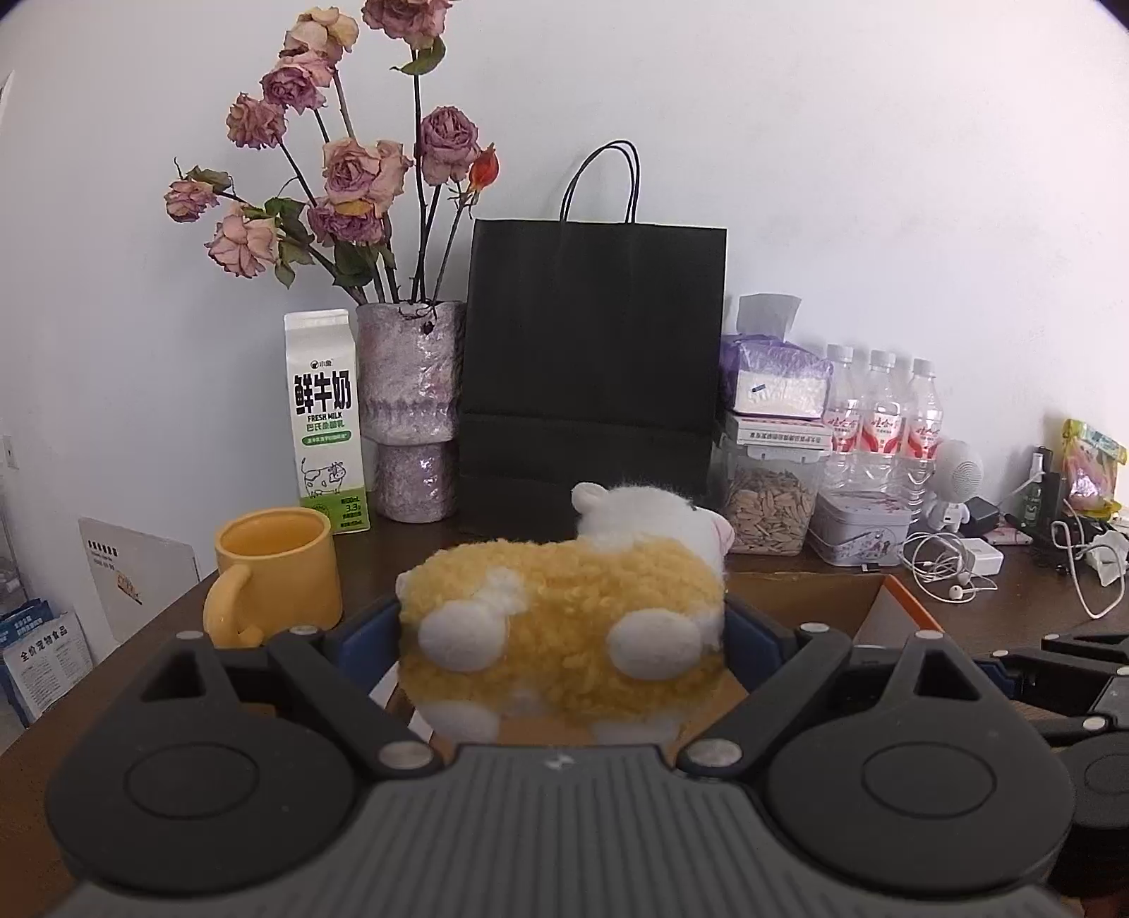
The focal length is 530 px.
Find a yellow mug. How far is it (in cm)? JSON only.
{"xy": [276, 559], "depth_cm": 31.6}
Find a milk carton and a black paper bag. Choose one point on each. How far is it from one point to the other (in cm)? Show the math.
Milk carton: at (319, 339), depth ≈ 47.3 cm
Black paper bag: at (593, 326), depth ≈ 49.5 cm
Offset in the image plane ≈ 27.1 cm
Depth offset = 49.5 - 47.3 = 2.2 cm
Straight-line distance = sqrt(offset in the image plane^2 + depth offset^2) = sqrt(27.1^2 + 2.2^2) = 27.2 cm
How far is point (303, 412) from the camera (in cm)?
47.4
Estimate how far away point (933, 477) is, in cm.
55.5
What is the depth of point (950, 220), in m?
0.494
